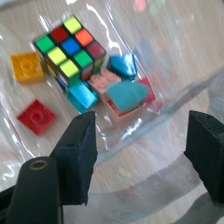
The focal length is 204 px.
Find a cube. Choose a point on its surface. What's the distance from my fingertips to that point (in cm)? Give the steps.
Where the fingertips would meet: pixel (140, 123), depth ≈ 11.2 cm
Cube: pixel (69, 45), depth ≈ 21.7 cm
Forward = object depth − fingertip depth = 21.7 − 11.2 = 10.5 cm
Right of the fingertips ≈ -6.8 cm
Down from the fingertips ≈ -7.8 cm
Distance = √(forward² + right² + down²) = √(10.5² + (-6.8)² + (-7.8)²) = 14.7 cm
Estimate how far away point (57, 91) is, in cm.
26.3
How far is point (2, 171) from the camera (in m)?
0.232
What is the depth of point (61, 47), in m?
0.215
